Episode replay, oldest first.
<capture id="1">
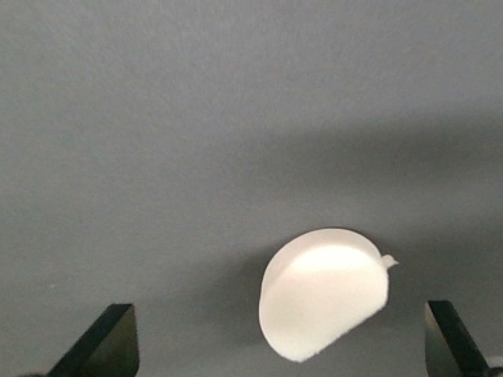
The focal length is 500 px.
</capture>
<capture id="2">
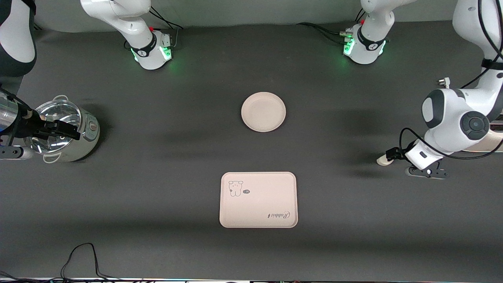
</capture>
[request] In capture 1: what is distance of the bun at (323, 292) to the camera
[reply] I'd say 23.3 cm.
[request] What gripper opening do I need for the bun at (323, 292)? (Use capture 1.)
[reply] Approximately 6.7 cm.
